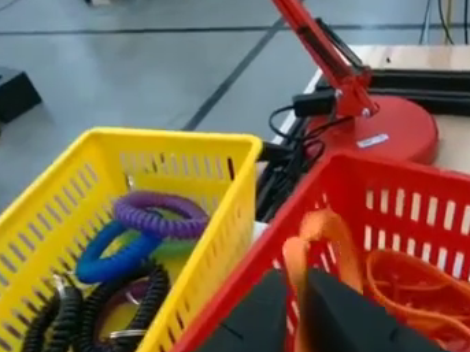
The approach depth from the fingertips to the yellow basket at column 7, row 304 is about 84 mm.
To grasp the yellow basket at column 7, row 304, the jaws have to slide left.
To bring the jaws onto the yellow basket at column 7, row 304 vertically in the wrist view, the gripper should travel 59 mm down.
